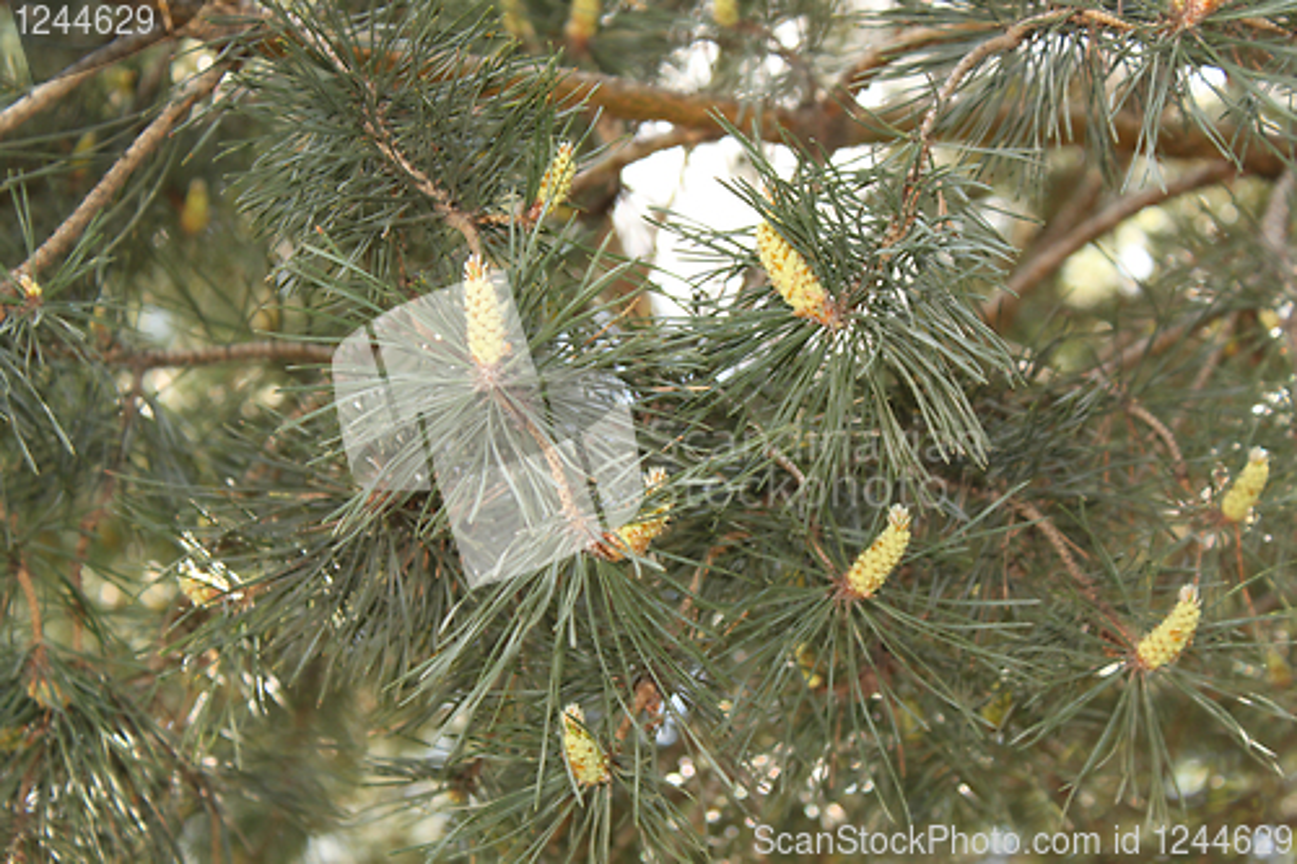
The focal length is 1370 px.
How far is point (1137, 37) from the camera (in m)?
0.402
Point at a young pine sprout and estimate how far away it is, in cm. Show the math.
Position in the image: (795, 278)
Endpoints: (758, 227), (831, 325)
Apparent span = √((831 − 758)² + (325 − 227)²) = 122 px
Actual span ≈ 3.2 cm
Depth = focal length × actual span ÷ apparent span = 1370 × 3.2 ÷ 122 = 35.9 cm
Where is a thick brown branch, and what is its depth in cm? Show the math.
Position in the image: (221, 354)
Endpoints: (105, 359), (330, 351)
Apparent span = √((330 − 105)² + (359 − 351)²) = 225 px
Actual span ≈ 8.9 cm
Depth = focal length × actual span ÷ apparent span = 1370 × 8.9 ÷ 225 = 54.2 cm
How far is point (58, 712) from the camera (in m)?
0.443
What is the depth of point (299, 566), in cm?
41.1
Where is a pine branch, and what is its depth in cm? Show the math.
Position in the image: (1095, 232)
Endpoints: (984, 307), (1225, 162)
Apparent span = √((1225 − 984)² + (307 − 162)²) = 281 px
Actual span ≈ 13.5 cm
Depth = focal length × actual span ÷ apparent span = 1370 × 13.5 ÷ 281 = 65.8 cm
